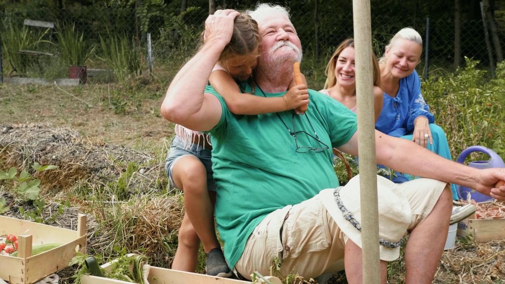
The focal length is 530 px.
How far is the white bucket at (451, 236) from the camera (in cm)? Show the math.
Edge pixels: (454, 223), (448, 249)
Physical span ≈ 15.4 cm
Span in the image = √((454 - 448)² + (249 - 223)²) = 27 px
Depth = focal length · physical span / span in the image = 530 · 15.4 / 27 = 302.3 cm
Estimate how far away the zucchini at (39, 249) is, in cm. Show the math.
Edge pixels: (10, 254), (60, 244)
Physical span ≈ 23.1 cm
Span in the image = √((60 - 10)² + (254 - 244)²) = 51 px
Depth = focal length · physical span / span in the image = 530 · 23.1 / 51 = 240.1 cm
